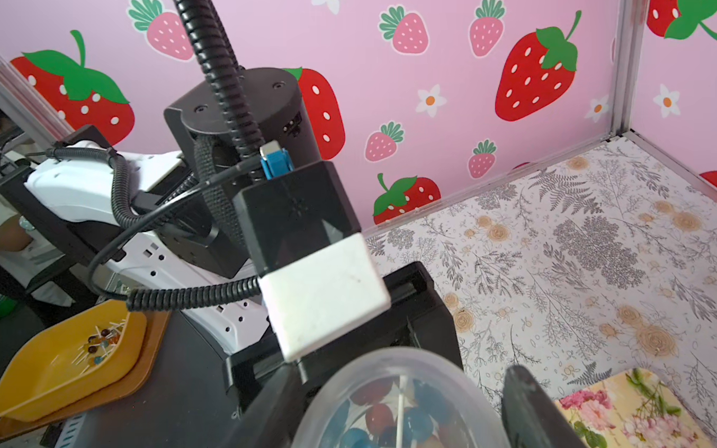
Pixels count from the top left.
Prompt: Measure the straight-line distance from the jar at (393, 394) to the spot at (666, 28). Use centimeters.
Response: 78.4 cm.

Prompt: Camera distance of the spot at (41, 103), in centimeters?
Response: 61.7 cm.

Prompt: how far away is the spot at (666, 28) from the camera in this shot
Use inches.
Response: 21.4 in.

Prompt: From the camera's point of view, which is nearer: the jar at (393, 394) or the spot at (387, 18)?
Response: The jar at (393, 394).

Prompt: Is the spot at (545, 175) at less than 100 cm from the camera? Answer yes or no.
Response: Yes.

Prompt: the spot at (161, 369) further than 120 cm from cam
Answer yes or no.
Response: No.

